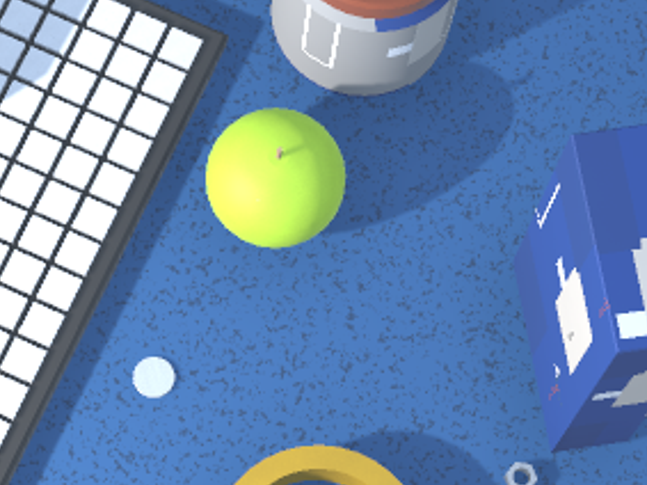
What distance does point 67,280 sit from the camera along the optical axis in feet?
3.98

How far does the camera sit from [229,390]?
1219 mm

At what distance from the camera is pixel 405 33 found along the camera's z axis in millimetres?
1189

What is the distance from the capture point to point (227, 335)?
1227mm

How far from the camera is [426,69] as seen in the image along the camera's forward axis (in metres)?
1.26

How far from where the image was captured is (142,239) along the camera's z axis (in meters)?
1.24

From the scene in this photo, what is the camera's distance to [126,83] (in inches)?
49.04
